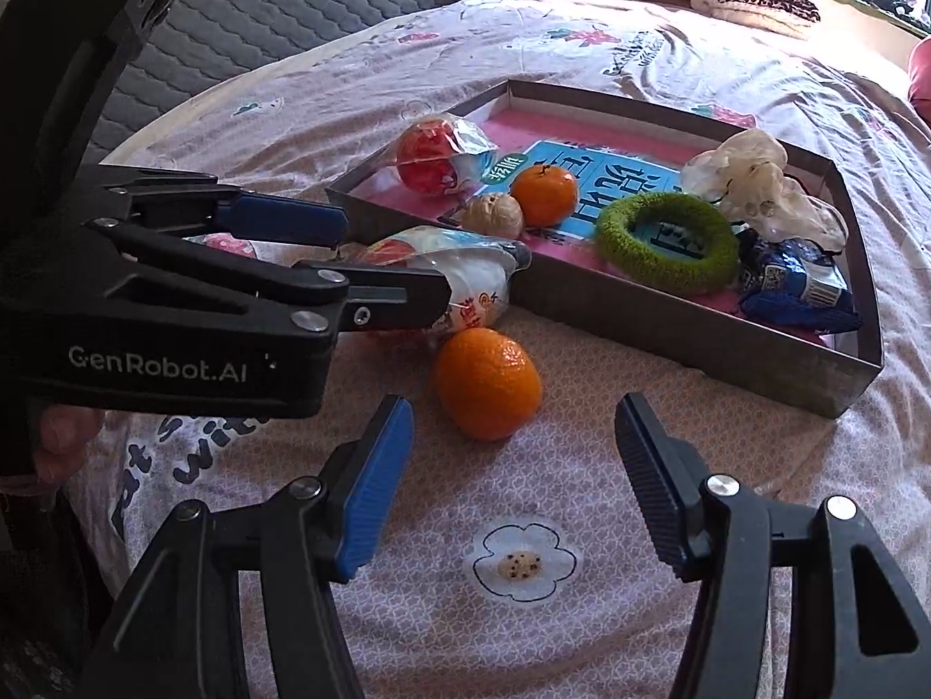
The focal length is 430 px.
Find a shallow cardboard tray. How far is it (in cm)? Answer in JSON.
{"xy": [770, 363], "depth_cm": 15.1}
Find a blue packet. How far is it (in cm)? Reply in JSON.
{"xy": [793, 284], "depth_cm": 16.6}
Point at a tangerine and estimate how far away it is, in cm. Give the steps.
Pixel: (488, 384)
Endpoints: (451, 338), (520, 427)
Apparent size = sqrt((520 - 451)**2 + (427 - 338)**2) = 113 px
Real size ~ 3.9 cm
Depth = focal length * real size / apparent size = 430 * 3.9 / 113 = 14.8 cm
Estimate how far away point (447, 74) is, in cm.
45.3
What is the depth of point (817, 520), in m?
0.062
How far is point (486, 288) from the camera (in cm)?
16.0
